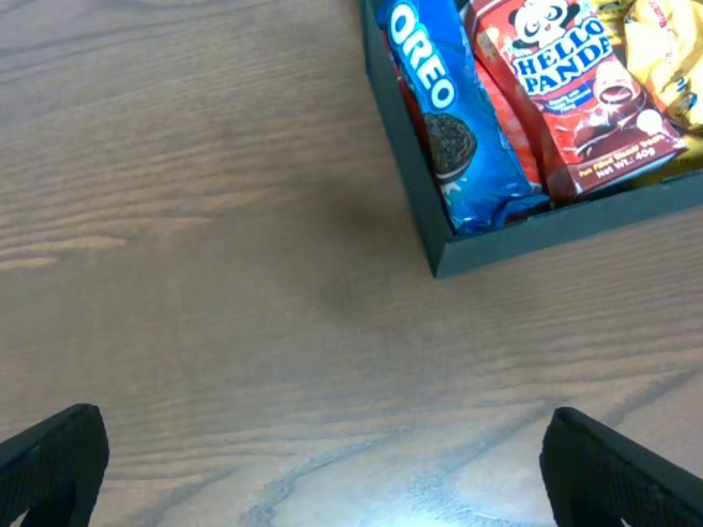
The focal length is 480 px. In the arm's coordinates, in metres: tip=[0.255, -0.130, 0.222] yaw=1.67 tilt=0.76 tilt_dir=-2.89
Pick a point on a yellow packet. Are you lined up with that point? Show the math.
Yellow packet: at (675, 49)
Going straight down, the gripper lands at: (364, 414)
Error right in the image ≈ 0.190 m
Error up in the image ≈ 0.208 m
Image right, in the arm's axes = (cos(yaw), sin(yaw)) = (cos(1.67), sin(1.67)) = (-0.099, 0.995)
Image up, in the arm's axes = (-sin(yaw), cos(yaw)) = (-0.995, -0.099)
Move = error right * image right + error up * image up = 0.190 * (-0.099, 0.995) + 0.208 * (-0.995, -0.099) = (-0.226, 0.168) m
Target = tip + move = (0.255, -0.130) + (-0.226, 0.168) = (0.029, 0.038) m
Length of the move = sqrt((-0.226)^2 + 0.168^2) = 0.282 m
Lined up (within 0.02 m)? 0.282 >= 0.02, so no
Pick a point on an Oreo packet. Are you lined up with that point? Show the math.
Oreo packet: at (481, 176)
Going straight down, the gripper lands at: (364, 414)
Error right in the image ≈ 0.067 m
Error up in the image ≈ 0.121 m
Image right, in the arm's axes = (cos(yaw), sin(yaw)) = (cos(1.67), sin(1.67)) = (-0.099, 0.995)
Image up, in the arm's axes = (-sin(yaw), cos(yaw)) = (-0.995, -0.099)
Move = error right * image right + error up * image up = 0.067 * (-0.099, 0.995) + 0.121 * (-0.995, -0.099) = (-0.127, 0.055) m
Target = tip + move = (0.255, -0.130) + (-0.127, 0.055) = (0.128, -0.075) m
Length of the move = sqrt((-0.127)^2 + 0.055^2) = 0.138 m
Lined up (within 0.02 m)? 0.138 >= 0.02, so no
